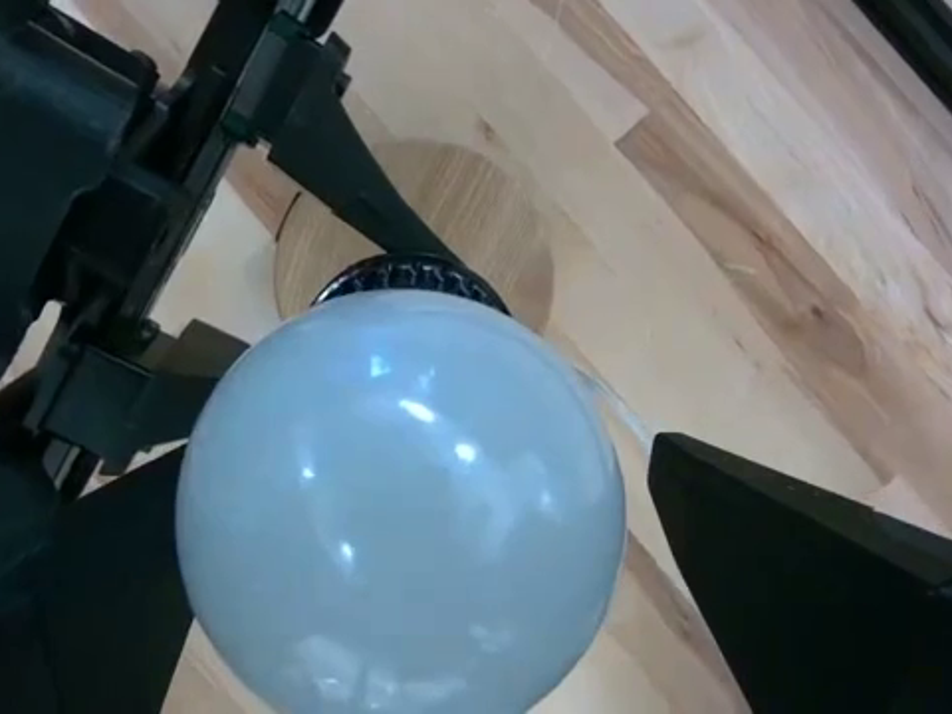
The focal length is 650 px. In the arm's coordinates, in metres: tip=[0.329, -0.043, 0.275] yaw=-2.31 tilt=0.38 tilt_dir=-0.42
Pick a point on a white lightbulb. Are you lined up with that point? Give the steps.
White lightbulb: at (403, 518)
Going straight down, the gripper lands at: (462, 466)
Error right in the image ≈ -0.006 m
Error up in the image ≈ -0.001 m
Image right, in the arm's axes = (cos(yaw), sin(yaw)) = (cos(-2.31), sin(-2.31)) = (-0.674, -0.739)
Image up, in the arm's axes = (-sin(yaw), cos(yaw)) = (0.739, -0.674)
Move = error right × image right + error up × image up = -0.006 × (-0.674, -0.739) + (-0.001) × (0.739, -0.674) = (0.003, 0.005) m
New position = tip + move = (0.329, -0.043) + (0.003, 0.005) = (0.332, -0.038) m
Distance to move = √(0.003² + 0.005²) = 0.006 m
Lined up (within 0.02 m)? 0.006 < 0.02, so yes
